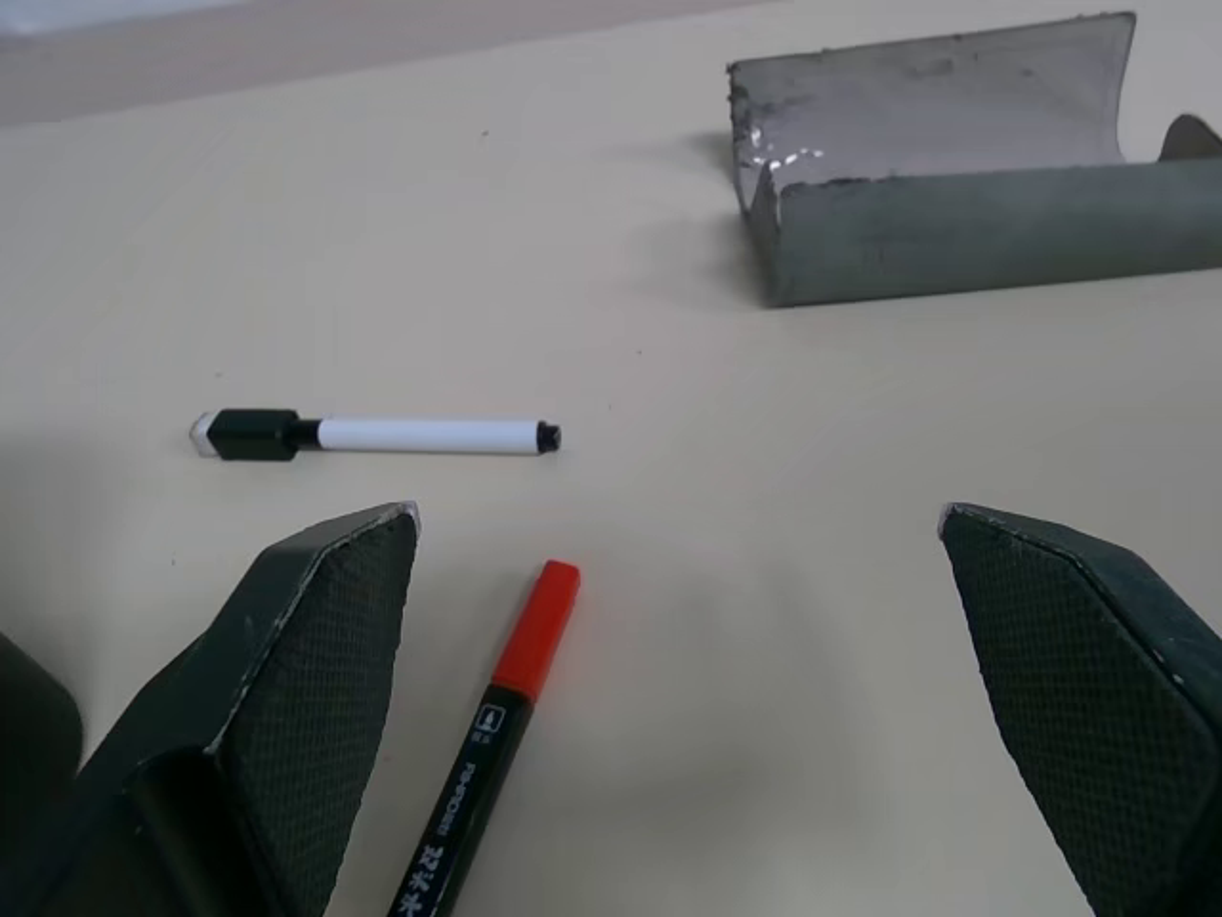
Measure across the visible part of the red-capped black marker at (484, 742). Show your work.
True span: about 1.1 cm
Edges: (466, 734), (513, 755)
Span in the image = sqrt((513 - 466)^2 + (755 - 734)^2) = 51 px
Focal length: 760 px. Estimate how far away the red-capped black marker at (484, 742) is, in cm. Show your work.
Distance = focal length * true span / span in the image = 760 * 1.1 / 51 = 16.4 cm
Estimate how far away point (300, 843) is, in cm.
6.5
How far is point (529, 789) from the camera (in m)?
0.15
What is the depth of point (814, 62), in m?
0.29
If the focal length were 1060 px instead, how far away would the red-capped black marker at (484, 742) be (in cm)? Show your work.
Distance = focal length * true span / span in the image = 1060 * 1.1 / 51 = 22.9 cm
